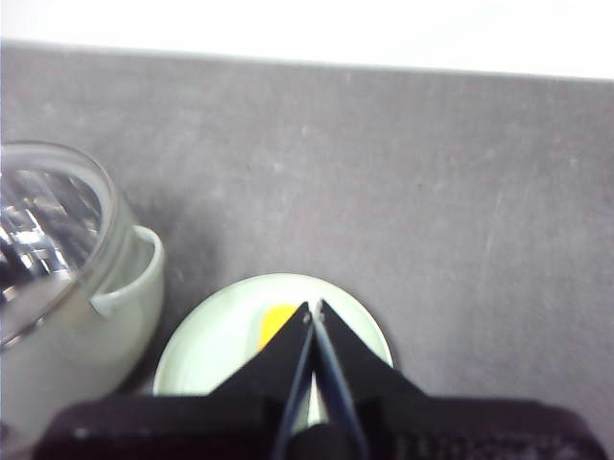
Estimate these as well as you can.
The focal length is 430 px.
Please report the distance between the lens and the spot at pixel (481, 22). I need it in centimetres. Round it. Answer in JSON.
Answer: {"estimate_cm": 65}
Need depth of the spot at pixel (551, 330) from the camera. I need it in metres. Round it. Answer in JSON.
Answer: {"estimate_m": 0.41}
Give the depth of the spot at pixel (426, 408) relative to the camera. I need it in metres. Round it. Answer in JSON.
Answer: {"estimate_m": 0.06}
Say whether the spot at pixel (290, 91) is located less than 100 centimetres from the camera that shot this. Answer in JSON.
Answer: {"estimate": true}
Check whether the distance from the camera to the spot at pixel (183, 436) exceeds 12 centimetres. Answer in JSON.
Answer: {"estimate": false}
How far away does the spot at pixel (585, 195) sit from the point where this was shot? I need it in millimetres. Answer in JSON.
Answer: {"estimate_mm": 517}
